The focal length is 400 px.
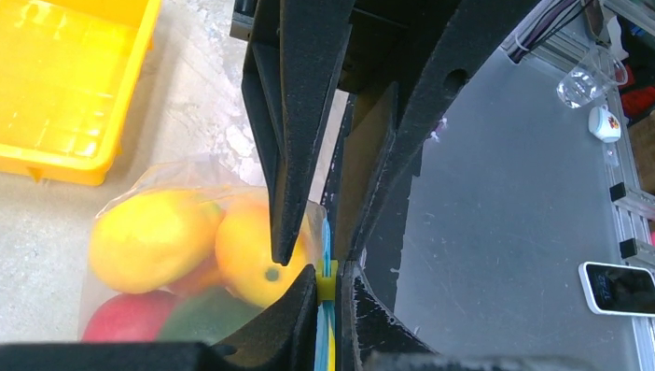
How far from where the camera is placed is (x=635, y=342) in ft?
1.80

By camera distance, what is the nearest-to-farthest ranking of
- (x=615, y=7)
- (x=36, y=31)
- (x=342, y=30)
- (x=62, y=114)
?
(x=342, y=30) → (x=62, y=114) → (x=36, y=31) → (x=615, y=7)

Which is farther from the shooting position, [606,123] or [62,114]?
[606,123]

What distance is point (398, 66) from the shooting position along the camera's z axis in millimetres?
131

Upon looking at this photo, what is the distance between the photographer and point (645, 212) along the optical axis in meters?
0.68

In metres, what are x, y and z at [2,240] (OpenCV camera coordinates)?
(-0.284, 0.049, 0.367)

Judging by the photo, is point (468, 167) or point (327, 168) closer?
point (327, 168)

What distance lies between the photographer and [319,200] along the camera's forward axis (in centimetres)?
49.0

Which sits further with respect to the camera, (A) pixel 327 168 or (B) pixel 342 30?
(A) pixel 327 168

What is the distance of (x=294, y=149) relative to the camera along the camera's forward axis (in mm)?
124

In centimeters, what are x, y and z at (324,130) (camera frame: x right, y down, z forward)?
(-0.1, -1.7, 12.6)

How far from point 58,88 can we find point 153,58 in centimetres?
10.8

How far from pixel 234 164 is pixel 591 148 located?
26.01 inches

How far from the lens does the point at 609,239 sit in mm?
630

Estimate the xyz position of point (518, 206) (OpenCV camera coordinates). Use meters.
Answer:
(0.291, 0.033, 0.590)

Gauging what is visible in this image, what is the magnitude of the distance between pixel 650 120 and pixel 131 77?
2620mm

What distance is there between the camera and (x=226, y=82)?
20.67 inches

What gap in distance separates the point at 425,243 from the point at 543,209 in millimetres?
240

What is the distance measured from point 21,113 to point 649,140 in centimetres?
266.2

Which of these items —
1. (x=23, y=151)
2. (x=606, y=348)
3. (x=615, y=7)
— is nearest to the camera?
(x=23, y=151)

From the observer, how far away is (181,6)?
1.833 ft

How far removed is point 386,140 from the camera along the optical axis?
12.9 centimetres

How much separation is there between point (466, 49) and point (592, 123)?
2.634ft
